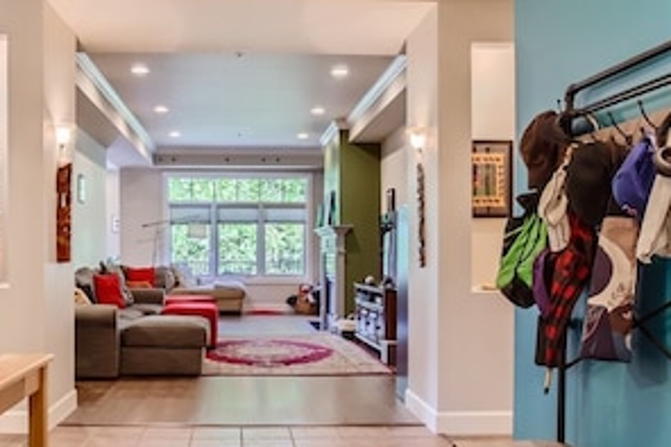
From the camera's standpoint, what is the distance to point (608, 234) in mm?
2036

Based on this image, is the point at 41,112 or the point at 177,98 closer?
the point at 41,112

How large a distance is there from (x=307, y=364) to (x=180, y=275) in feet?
15.5

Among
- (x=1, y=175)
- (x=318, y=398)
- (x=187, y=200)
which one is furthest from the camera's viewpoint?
(x=187, y=200)

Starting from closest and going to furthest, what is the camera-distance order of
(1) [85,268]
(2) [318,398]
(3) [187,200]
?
(2) [318,398] → (1) [85,268] → (3) [187,200]

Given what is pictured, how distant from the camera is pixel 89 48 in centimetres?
487

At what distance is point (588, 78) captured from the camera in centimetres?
243

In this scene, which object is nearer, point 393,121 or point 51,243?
point 51,243

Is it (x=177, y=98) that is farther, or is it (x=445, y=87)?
(x=177, y=98)

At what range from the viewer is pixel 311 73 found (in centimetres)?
660

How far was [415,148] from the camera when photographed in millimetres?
4707

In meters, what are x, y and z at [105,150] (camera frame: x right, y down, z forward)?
(-3.41, -1.06, 9.28)

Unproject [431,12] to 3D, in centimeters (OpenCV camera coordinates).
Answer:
(58, -134, 432)

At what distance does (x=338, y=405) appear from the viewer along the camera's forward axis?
4825mm

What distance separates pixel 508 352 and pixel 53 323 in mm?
2928

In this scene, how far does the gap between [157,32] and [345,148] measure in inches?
191

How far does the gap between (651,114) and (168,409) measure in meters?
3.65

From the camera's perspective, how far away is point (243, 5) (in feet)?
13.3

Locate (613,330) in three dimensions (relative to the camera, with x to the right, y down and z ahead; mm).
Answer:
(812, 323, 2056)

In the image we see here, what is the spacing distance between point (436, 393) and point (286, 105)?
4815 millimetres

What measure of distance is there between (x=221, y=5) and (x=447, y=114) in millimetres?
1568

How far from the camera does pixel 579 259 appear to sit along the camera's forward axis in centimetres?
230

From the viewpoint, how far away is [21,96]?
3.95 m
